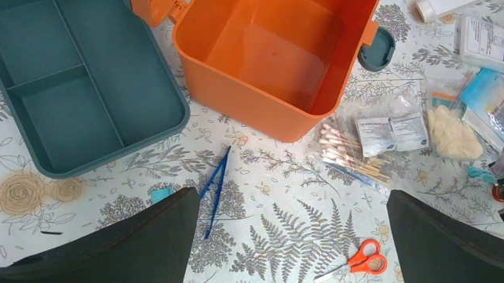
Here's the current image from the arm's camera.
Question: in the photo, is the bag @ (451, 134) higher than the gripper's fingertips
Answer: Yes.

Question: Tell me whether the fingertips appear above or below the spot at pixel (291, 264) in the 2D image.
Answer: The fingertips appear above the spot at pixel (291, 264) in the 2D image.

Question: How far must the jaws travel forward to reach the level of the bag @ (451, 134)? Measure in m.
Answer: Something like 0.236 m.

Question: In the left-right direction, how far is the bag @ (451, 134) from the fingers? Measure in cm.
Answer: About 21.2 cm to the right.

